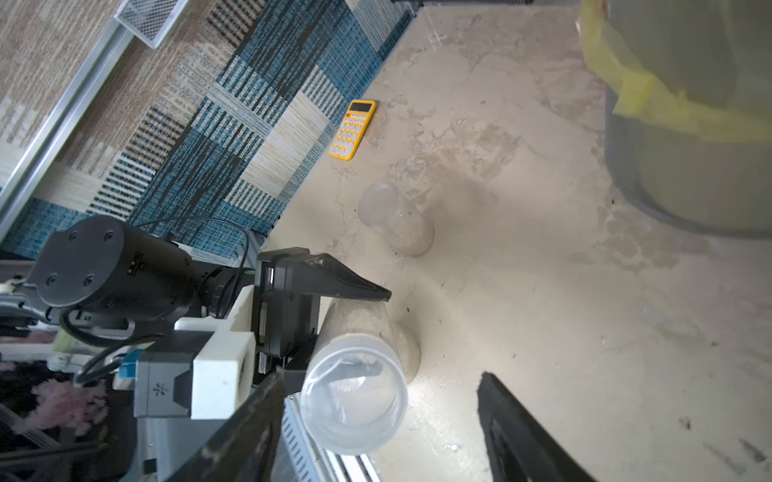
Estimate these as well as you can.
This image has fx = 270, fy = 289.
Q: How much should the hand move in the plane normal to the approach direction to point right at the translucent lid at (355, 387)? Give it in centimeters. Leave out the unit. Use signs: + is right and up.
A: -1.4, -3.7
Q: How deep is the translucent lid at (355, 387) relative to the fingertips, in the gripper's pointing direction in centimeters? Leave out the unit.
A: 2.9
